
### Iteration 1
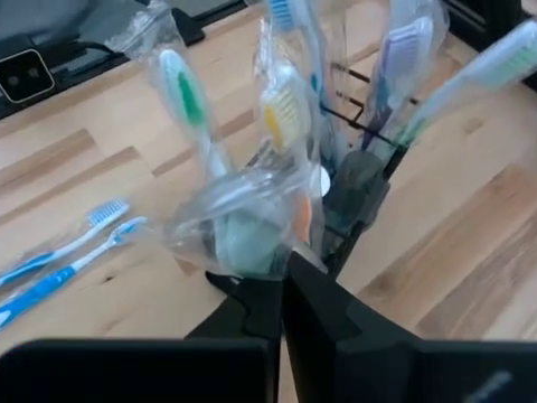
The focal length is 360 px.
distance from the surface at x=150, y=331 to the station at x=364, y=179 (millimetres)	181
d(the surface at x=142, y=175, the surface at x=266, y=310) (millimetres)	272
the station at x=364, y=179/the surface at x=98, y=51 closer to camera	station at x=364, y=179

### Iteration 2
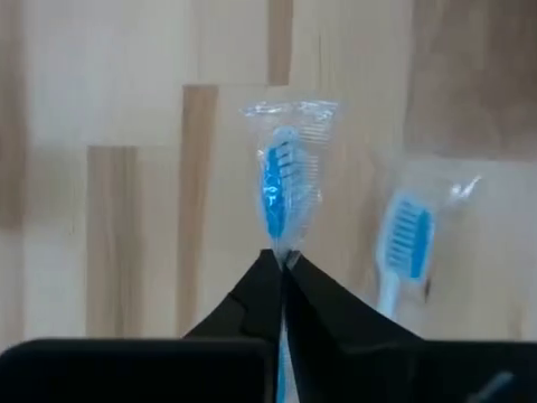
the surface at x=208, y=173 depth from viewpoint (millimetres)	148

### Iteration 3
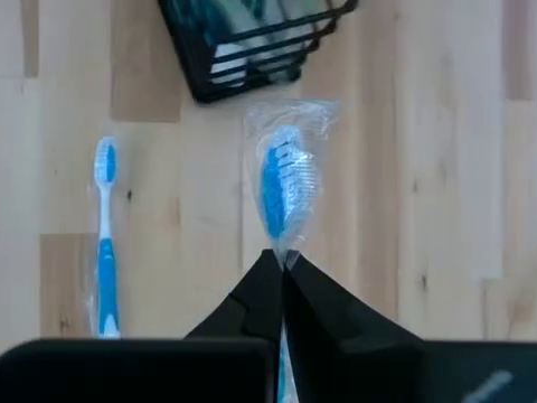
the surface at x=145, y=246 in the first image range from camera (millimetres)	284
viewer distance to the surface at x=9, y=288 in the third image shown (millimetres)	217

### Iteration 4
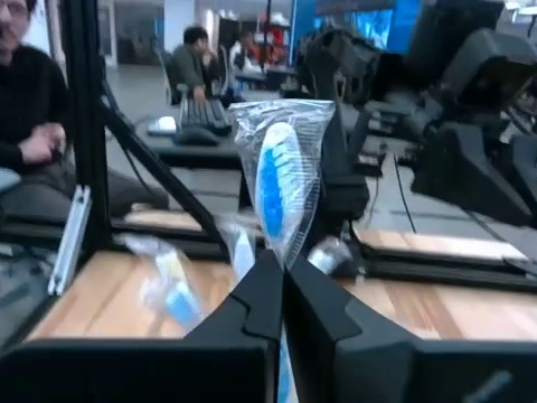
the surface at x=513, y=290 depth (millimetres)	597

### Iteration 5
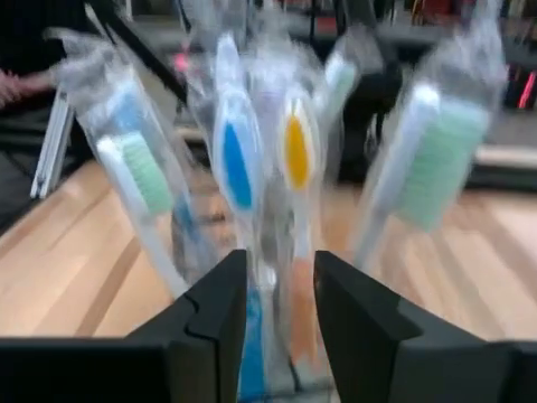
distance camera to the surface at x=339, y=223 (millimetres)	413
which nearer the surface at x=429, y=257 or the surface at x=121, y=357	surface at x=121, y=357
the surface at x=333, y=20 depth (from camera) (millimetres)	471
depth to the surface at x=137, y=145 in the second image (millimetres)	151

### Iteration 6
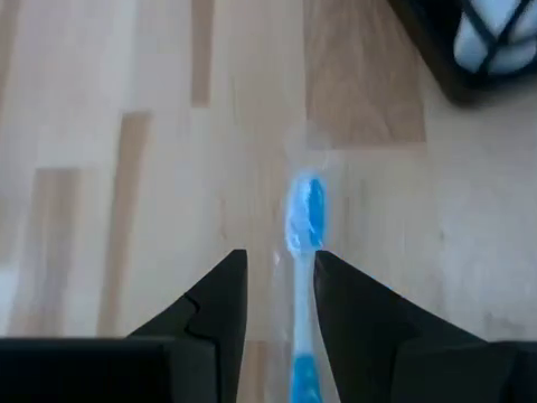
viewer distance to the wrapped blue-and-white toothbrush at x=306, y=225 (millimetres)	137
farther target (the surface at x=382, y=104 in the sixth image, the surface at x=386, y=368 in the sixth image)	surface at x=382, y=104 in the sixth image
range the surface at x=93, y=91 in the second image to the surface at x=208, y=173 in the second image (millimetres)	63
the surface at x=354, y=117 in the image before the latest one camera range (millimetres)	477
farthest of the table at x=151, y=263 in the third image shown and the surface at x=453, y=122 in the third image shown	surface at x=453, y=122 in the third image shown
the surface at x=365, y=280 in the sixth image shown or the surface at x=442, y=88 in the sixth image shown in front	surface at x=365, y=280 in the sixth image shown
